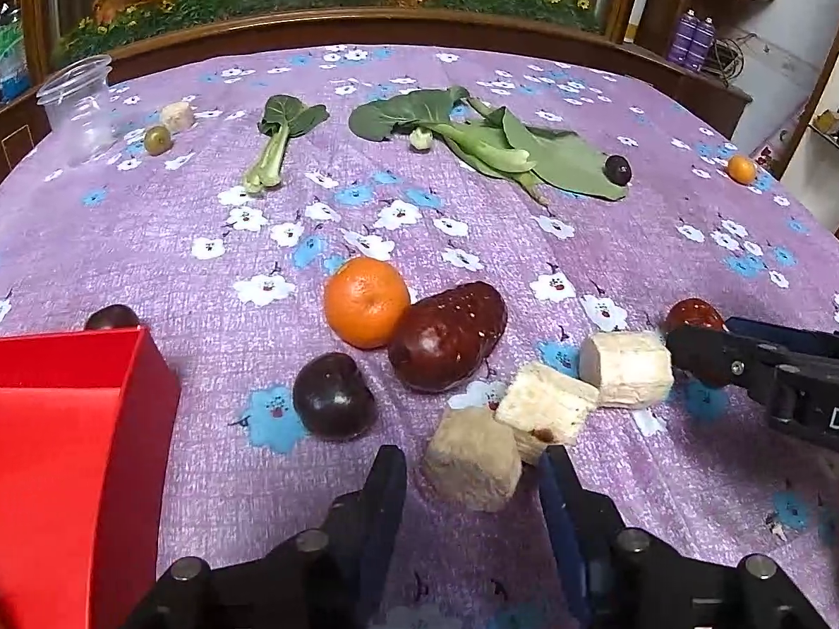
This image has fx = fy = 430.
Q: As the camera sees it, how much left or right, up or down, and forward or back does the mandarin @ [365, 302] need to travel to get to the bigger red date @ [447, 335]?
(a) 3 cm left, 1 cm down and 1 cm back
(b) 3 cm right, 1 cm down and 1 cm back
A: b
Q: With the mandarin as the goal, is the required motion of the small orange @ [741, 169] to the left or to the right in the image?
(a) right
(b) left
A: b
Q: Which horizontal direction in the frame leads the dark plum to the small orange @ [741, 169]?
(a) right
(b) left
A: a
Q: Looking at the gripper camera image, is the bigger red date wider than 1 cm?
(a) No
(b) Yes
A: b
Q: Hey, can you tell me whether the small orange @ [741, 169] is closer to the camera or farther from it than the dark plum?
(a) closer
(b) farther
A: b
